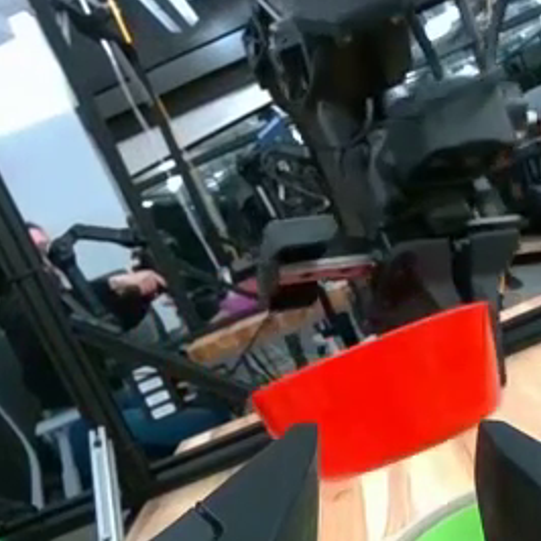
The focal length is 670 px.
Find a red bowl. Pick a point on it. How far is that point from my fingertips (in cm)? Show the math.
Where the fingertips would meet: at (411, 459), depth ≈ 10.9 cm
Red bowl: at (401, 391), depth ≈ 24.4 cm
Forward = object depth - fingertip depth = 24.4 - 10.9 = 13.5 cm
Right of the fingertips ≈ 1.0 cm
Down from the fingertips ≈ -0.2 cm
Distance = √(forward² + right² + down²) = √(13.5² + 1.0² + (-0.2)²) = 13.5 cm
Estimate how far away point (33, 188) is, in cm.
357.2
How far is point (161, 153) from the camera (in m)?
3.314
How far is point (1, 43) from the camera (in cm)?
346.0
